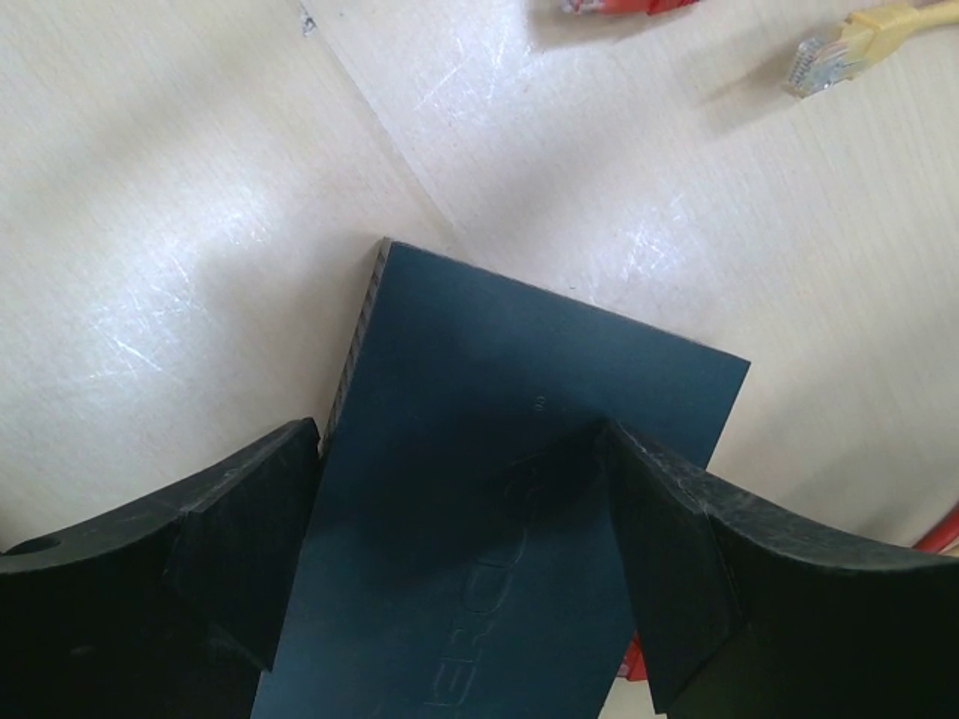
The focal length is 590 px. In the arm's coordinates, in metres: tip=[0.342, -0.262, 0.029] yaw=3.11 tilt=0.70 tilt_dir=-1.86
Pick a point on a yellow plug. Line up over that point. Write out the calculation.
Yellow plug: at (841, 53)
Going straight down, the gripper lands at: (460, 431)
Gap right in the picture ≈ 0.098 m
Gap up in the picture ≈ 0.093 m
Picture right, in the arm's axes = (cos(yaw), sin(yaw)) = (cos(3.11), sin(3.11)) = (-1.000, 0.032)
Picture up, in the arm's axes = (-sin(yaw), cos(yaw)) = (-0.032, -1.000)
Move = gap right × picture right + gap up × picture up = 0.098 × (-1.000, 0.032) + 0.093 × (-0.032, -1.000) = (-0.101, -0.090) m
New position = tip + move = (0.342, -0.262) + (-0.101, -0.090) = (0.241, -0.352) m
Distance to move = √((-0.101)² + (-0.090)²) = 0.135 m
Lined up before moving (within 0.02 m)? 0.135 ≥ 0.02, so no
